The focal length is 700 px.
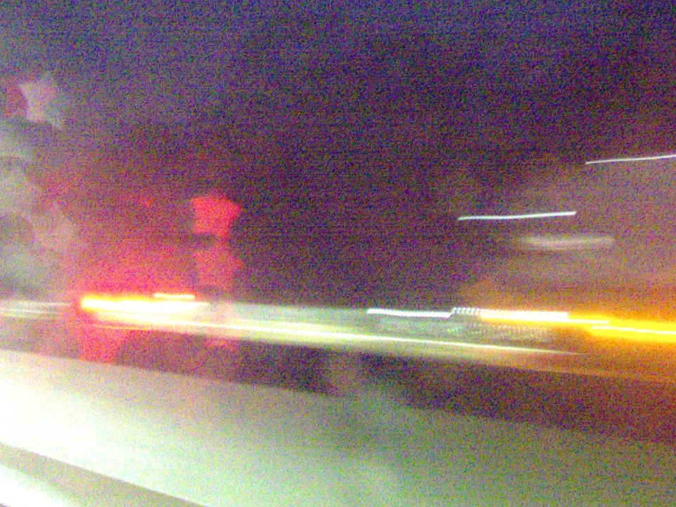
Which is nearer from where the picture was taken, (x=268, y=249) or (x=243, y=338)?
(x=243, y=338)

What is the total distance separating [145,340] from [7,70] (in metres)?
16.3

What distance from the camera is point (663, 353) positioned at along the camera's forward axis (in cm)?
1374

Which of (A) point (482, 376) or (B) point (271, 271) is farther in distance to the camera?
(B) point (271, 271)

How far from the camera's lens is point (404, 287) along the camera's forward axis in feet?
138

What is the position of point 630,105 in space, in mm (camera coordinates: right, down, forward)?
(13343, -6654, 34296)

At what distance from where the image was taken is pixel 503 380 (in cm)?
1160

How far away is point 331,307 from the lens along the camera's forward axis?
126 ft

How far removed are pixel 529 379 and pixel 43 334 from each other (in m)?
7.70

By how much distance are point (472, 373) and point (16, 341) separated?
290 inches

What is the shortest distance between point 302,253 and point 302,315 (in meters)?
16.5

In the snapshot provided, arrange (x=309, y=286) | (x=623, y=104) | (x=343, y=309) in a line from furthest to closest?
(x=309, y=286) → (x=343, y=309) → (x=623, y=104)

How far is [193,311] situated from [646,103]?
85.5ft

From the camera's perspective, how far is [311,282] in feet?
138

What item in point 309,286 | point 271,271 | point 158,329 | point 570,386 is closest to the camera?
point 570,386

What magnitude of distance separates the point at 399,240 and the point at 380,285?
7.08 meters

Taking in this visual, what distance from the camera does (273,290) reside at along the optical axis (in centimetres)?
4240

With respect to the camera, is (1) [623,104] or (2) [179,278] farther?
(2) [179,278]

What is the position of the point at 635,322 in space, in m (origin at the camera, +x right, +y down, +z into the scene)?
(5.57, 1.27, 14.07)

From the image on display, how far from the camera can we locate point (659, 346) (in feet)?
45.6

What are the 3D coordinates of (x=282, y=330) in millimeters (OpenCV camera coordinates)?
(-1876, 2464, 22955)

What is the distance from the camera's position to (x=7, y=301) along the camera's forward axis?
52.7m

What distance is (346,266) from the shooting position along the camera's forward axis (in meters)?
47.9
